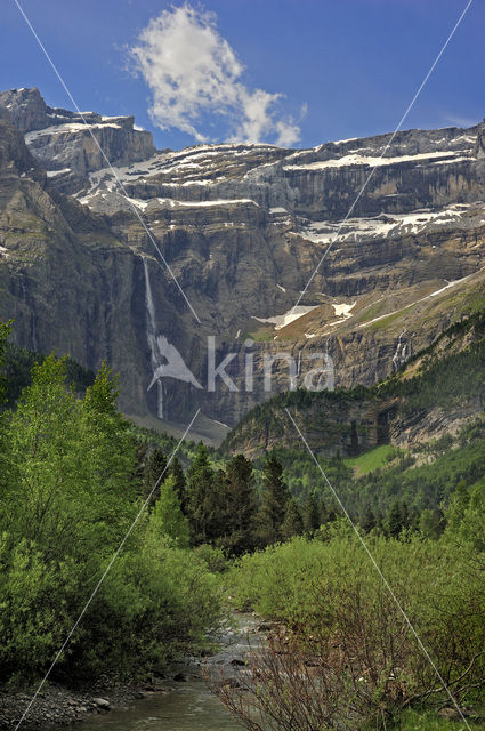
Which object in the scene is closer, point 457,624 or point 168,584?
point 457,624

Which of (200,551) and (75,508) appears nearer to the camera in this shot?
(75,508)

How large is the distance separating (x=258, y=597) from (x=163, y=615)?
60.0 feet

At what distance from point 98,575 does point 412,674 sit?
43.0 ft

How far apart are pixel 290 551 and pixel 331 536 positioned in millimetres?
5143

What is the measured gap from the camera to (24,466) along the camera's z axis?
3078 cm

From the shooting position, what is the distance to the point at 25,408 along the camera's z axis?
114 ft

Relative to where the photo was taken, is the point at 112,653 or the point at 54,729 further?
the point at 112,653

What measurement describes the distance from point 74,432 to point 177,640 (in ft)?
39.0

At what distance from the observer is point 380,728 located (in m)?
18.8

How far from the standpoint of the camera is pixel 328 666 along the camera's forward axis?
18031 millimetres

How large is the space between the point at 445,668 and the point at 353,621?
332cm

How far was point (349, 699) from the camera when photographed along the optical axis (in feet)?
57.4

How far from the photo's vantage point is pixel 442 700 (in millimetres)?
20734

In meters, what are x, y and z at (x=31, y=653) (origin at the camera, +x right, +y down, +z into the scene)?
(-7.40, 10.09, 22.52)

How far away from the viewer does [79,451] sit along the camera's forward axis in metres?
32.4

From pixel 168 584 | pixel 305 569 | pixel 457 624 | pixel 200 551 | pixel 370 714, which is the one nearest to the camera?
pixel 370 714

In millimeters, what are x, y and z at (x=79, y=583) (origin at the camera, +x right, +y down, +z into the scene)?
(-6466, 8614, 25469)

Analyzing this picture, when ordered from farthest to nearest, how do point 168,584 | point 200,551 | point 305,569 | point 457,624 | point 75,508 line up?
point 200,551
point 305,569
point 168,584
point 75,508
point 457,624

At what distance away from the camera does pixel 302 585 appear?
1369 inches

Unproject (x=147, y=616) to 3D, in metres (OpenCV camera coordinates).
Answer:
(-4.43, 11.70, 30.03)

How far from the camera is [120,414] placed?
152 ft

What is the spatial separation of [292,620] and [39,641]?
62.4 feet
